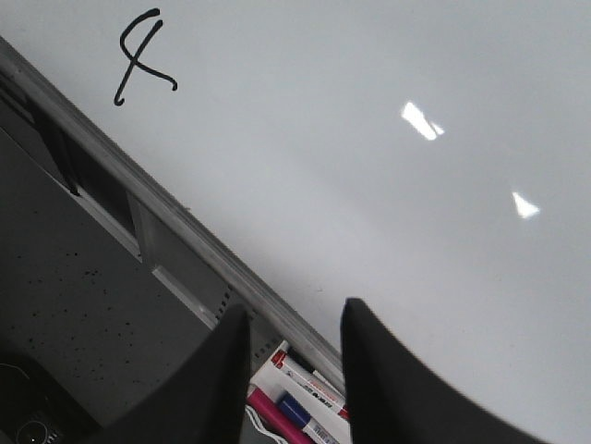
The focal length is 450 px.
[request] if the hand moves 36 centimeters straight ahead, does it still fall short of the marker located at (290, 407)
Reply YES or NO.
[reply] NO
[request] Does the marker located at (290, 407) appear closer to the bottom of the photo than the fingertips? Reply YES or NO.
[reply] YES.
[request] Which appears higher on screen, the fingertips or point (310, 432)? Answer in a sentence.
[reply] The fingertips are higher in the image.
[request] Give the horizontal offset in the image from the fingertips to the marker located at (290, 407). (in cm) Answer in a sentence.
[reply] The lateral move that lines the hand up with the marker located at (290, 407) is 0.6 centimeters left.
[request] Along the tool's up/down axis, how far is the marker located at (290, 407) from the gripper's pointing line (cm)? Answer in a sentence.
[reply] Viewed through the wrist-mounted camera, the marker located at (290, 407) is displaced vertically from the gripper's boresight by 24.8 centimeters down.
